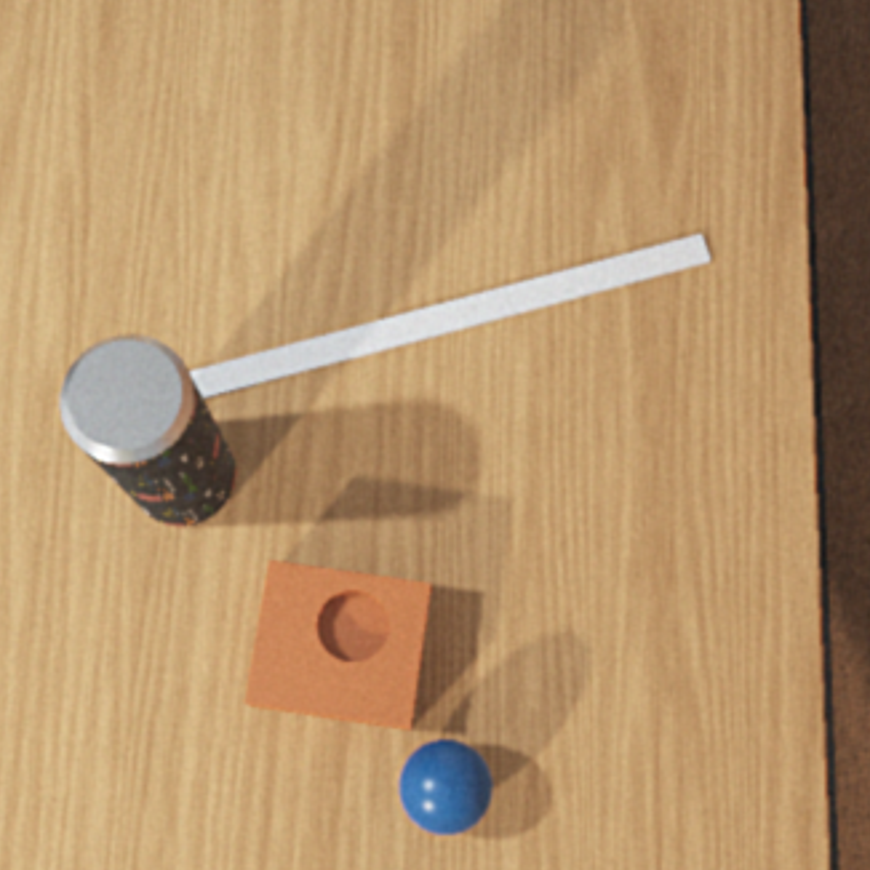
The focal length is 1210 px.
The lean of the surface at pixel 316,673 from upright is 90 degrees.
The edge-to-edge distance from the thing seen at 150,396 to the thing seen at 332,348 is 0.5 inches.
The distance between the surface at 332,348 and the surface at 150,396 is 6.3 inches.
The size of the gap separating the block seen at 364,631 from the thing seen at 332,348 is 3.7 inches.
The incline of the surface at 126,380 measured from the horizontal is 0 degrees.
